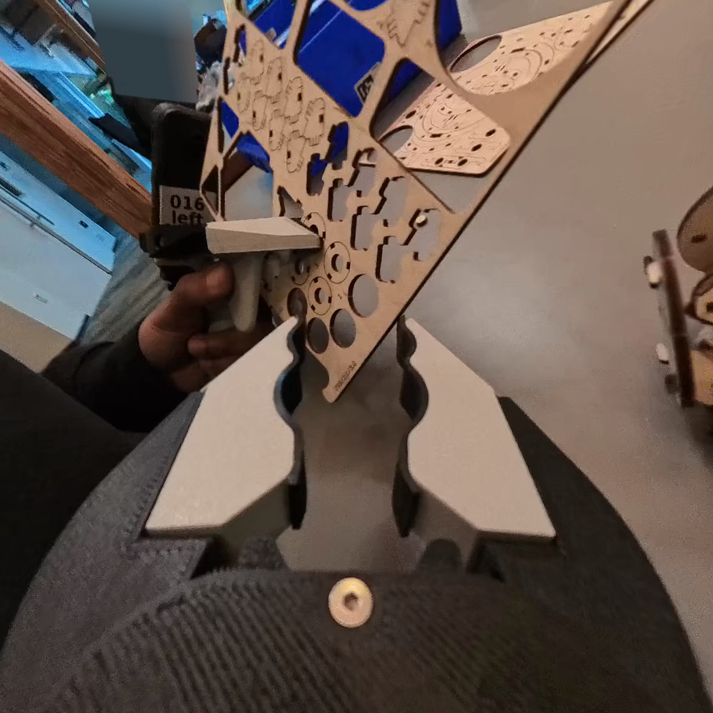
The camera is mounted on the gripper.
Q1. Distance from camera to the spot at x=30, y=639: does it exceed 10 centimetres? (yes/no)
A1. no

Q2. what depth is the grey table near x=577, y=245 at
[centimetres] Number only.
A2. 18.5

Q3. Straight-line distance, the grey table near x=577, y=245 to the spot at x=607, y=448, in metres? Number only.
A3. 0.106

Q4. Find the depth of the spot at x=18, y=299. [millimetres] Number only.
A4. 3372

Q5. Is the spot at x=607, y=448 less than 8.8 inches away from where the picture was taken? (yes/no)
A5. yes

